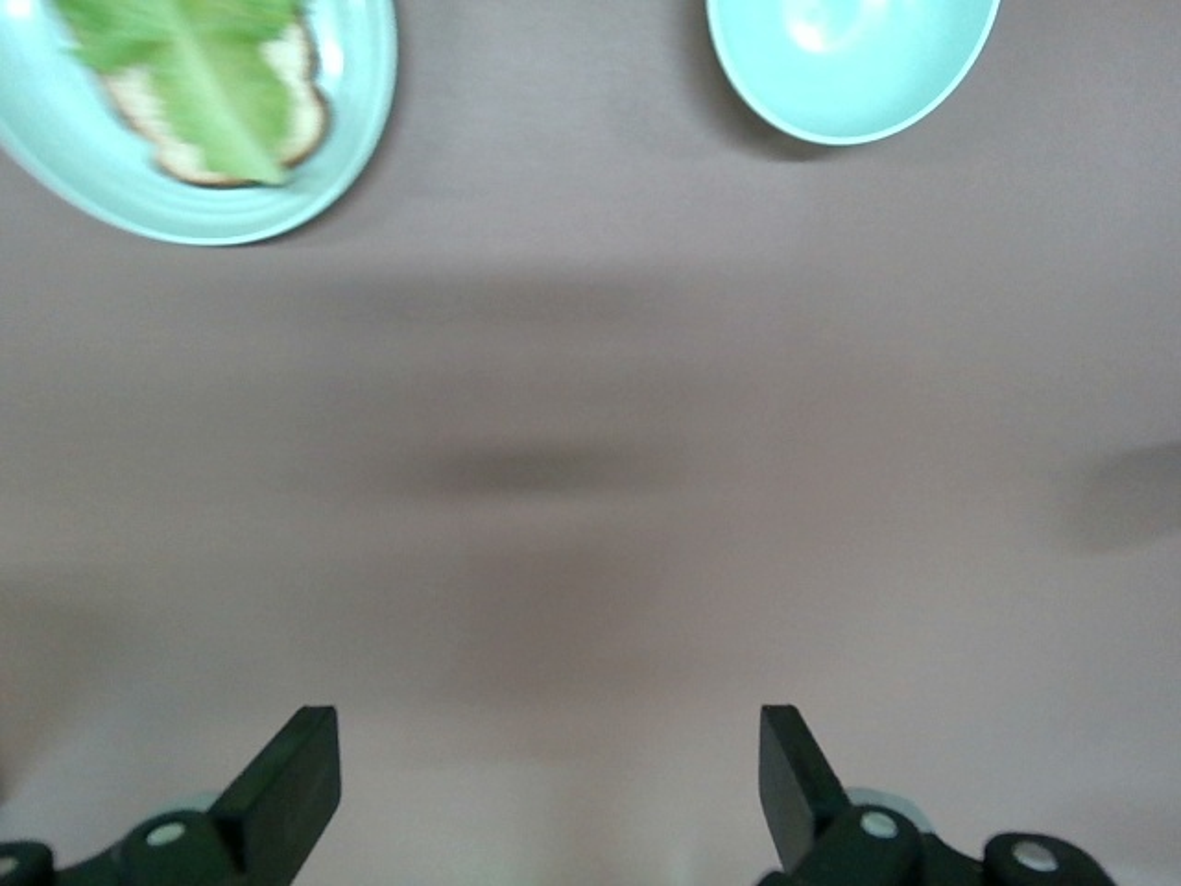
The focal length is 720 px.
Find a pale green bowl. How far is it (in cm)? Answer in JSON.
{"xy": [853, 65], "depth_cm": 36.3}
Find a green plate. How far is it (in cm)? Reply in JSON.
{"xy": [360, 111], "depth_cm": 35.6}
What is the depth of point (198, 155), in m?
0.35
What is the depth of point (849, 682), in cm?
53.0
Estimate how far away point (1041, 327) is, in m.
0.44
